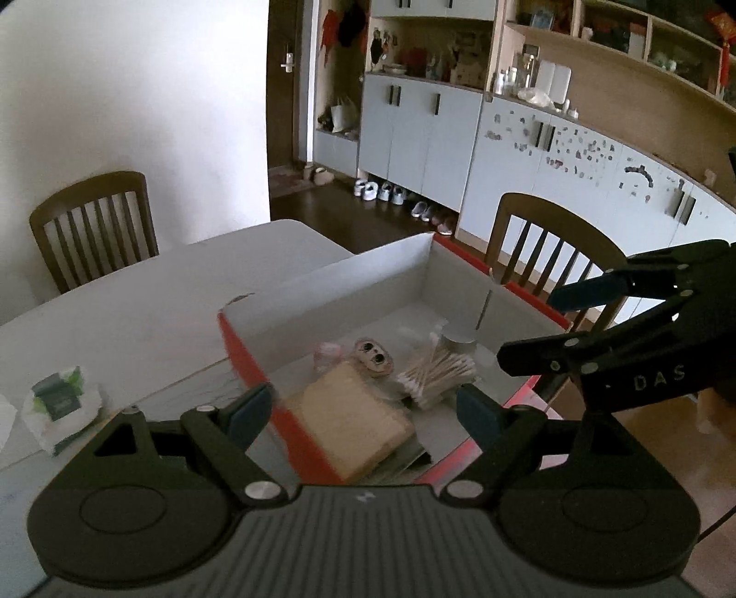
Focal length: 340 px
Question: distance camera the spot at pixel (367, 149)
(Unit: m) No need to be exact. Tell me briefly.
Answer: Roughly 2.4 m from the viewpoint.

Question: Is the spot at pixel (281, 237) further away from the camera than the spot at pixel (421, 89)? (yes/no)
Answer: No

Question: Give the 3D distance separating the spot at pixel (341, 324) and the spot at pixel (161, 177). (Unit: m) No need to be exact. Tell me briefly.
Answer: They're about 1.0 m apart.

